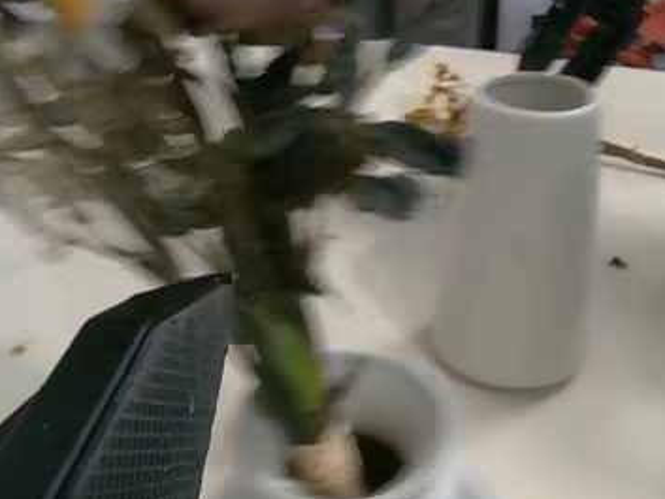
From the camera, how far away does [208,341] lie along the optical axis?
0.093m

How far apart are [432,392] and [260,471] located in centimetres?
4.7

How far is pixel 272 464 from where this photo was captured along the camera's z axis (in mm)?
177

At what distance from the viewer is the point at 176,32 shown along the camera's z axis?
125 mm

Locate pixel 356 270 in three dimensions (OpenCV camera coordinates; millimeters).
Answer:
(16, 13, 465)

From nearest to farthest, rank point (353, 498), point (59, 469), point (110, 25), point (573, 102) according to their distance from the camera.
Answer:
point (59, 469)
point (110, 25)
point (353, 498)
point (573, 102)

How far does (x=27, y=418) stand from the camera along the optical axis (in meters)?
0.069

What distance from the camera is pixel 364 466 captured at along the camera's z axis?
19.6cm

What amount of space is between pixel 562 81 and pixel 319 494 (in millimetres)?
235

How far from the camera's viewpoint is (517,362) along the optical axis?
1.166ft

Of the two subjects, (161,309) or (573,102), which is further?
(573,102)

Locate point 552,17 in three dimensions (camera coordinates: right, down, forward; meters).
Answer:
(0.132, -0.140, 0.435)

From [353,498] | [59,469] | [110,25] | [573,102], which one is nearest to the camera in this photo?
[59,469]

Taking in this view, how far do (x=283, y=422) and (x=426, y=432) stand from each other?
4.0cm

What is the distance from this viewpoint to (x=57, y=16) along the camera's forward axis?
0.408 ft

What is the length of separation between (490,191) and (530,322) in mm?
68

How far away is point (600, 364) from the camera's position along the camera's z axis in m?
0.384

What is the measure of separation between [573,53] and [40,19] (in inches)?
14.84

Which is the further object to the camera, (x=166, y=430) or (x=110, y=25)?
(x=110, y=25)

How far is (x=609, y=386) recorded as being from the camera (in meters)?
0.371

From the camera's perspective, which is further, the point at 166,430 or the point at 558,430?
the point at 558,430

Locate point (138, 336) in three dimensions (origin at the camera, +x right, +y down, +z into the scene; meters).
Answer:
(-0.019, 0.009, 0.079)
